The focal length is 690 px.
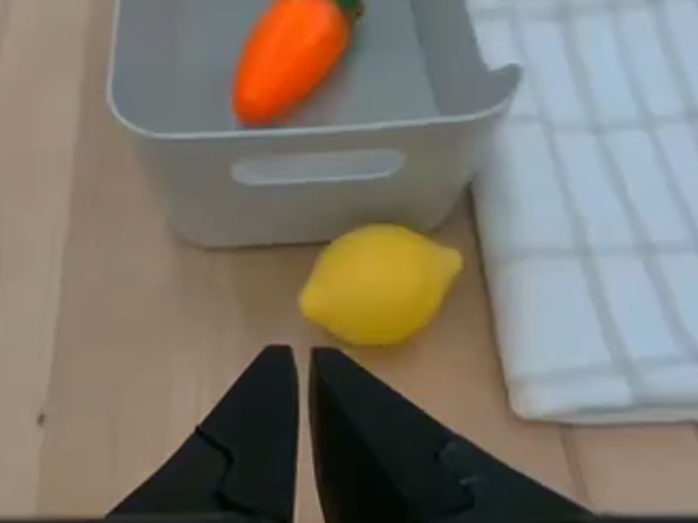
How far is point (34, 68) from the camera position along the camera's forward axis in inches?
12.87

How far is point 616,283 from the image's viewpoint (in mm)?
269

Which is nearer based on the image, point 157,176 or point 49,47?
point 157,176

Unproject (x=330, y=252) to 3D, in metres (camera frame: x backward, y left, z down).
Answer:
(-0.242, 0.008, -0.003)

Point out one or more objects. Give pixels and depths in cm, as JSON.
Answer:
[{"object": "tupperware", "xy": [292, 142], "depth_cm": 21.4}]

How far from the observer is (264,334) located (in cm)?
26.3

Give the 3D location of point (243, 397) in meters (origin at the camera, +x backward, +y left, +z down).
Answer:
(-0.084, 0.013, 0.017)

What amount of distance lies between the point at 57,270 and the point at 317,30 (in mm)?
152

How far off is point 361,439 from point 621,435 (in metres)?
0.203

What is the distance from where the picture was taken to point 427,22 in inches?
13.00

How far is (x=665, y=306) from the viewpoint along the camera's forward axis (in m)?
0.266

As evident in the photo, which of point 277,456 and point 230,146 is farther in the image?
point 230,146

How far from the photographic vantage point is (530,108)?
30.1 centimetres

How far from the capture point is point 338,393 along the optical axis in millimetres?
88

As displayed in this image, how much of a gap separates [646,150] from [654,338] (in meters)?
0.086

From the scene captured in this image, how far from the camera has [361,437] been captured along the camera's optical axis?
7.6 cm

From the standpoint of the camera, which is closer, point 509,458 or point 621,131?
point 509,458

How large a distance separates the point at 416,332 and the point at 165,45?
0.180 meters
